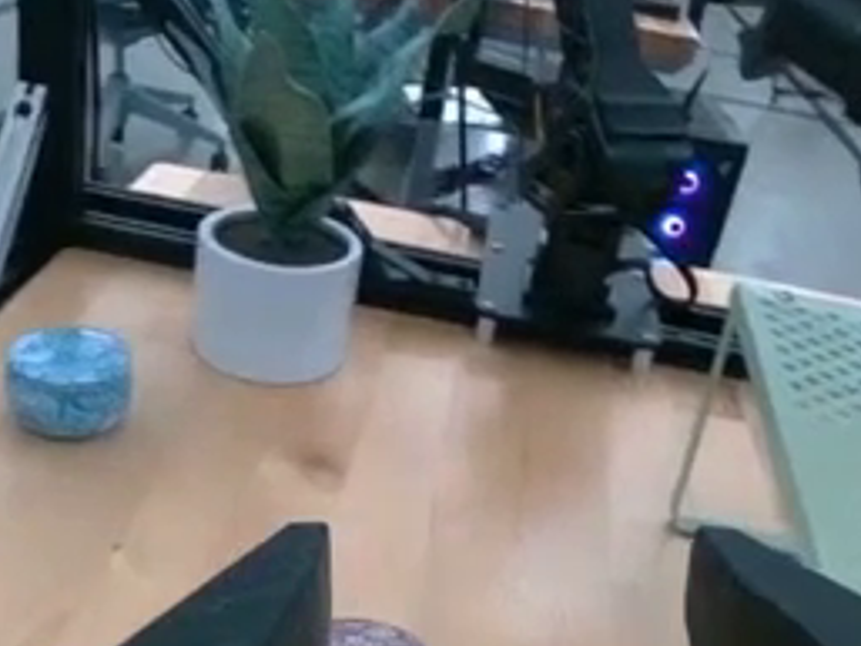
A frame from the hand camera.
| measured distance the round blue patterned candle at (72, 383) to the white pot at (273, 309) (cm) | 12.4 |
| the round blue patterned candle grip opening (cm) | 5.8 |
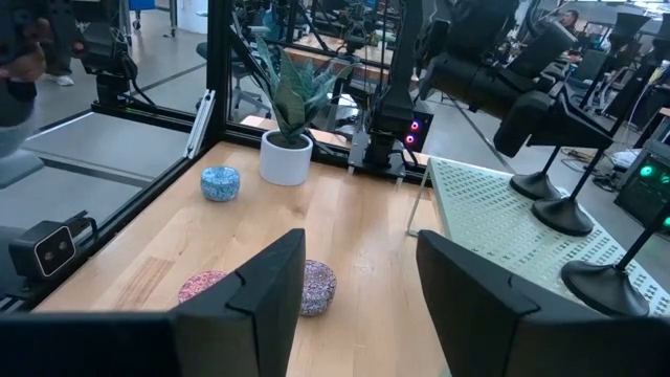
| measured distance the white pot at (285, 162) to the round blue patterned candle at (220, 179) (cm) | 12.1 |
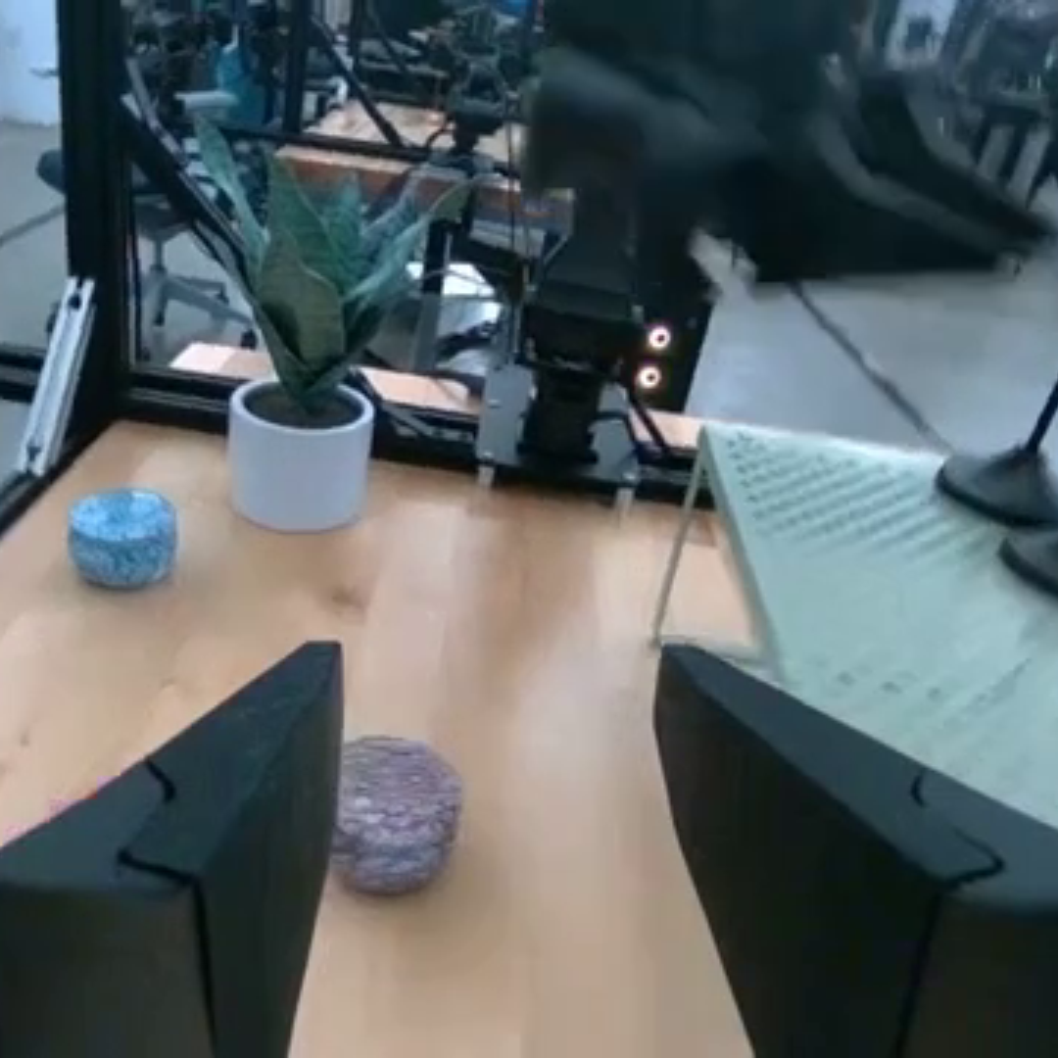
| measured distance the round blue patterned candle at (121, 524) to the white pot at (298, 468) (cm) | 12.0 |
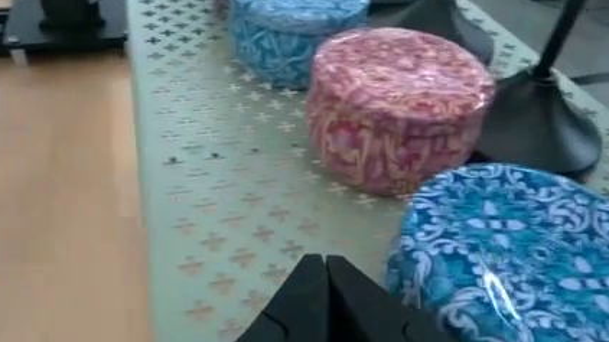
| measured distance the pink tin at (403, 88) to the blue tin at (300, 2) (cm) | 7.1 |
